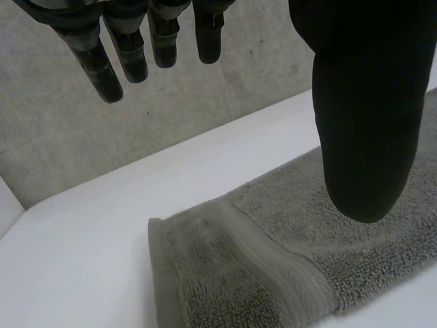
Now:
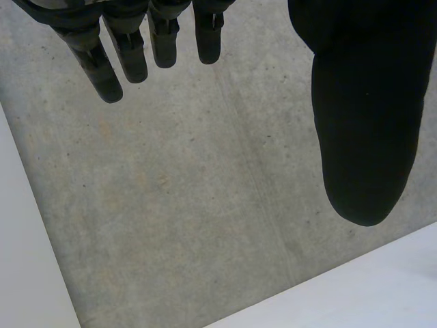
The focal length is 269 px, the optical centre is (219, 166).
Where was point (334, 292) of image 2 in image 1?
[271, 117]
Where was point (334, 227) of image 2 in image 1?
[278, 60]
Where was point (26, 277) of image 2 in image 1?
out of view
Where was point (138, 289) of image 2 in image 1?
[56, 119]
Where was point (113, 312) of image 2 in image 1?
[28, 145]
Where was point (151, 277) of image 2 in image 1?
[70, 106]
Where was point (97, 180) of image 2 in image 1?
out of view
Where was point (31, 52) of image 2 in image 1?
out of view
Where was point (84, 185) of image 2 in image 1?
out of view
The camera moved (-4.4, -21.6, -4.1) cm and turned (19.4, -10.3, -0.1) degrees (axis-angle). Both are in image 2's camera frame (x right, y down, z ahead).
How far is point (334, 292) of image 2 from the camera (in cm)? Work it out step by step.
Match in image 1: (271, 117)
Lens distortion: small
Without the rotation = (271, 117) rotated by (-19.4, 10.3, 0.1) degrees = (324, 209)
Shift in y = 209 − 292 = -83 px
Pixels from centre = 209 − 166 = 43 px
Depth = (focal length × move down − pixels from centre × move ahead) ÷ shift = (269 × (-21.6) − 43 × (-4.1)) ÷ (-83) = (-5810.4 − (-176.3)) ÷ (-83) = -5634.1 ÷ (-83) = 67.9 cm
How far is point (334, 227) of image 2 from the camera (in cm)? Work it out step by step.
Match in image 1: (278, 60)
Lens distortion: small
Without the rotation = (278, 60) rotated by (-19.4, 10.3, 0.1) degrees = (326, 153)
Shift in y = 153 − 227 = -74 px
Pixels from centre = 153 − 166 = -13 px
Depth = (focal length × move down − pixels from centre × move ahead) ÷ shift = (269 × (-21.6) − (-13) × (-4.1)) ÷ (-74) = (-5810.4 − 53.3) ÷ (-74) = -5863.7 ÷ (-74) = 79.2 cm
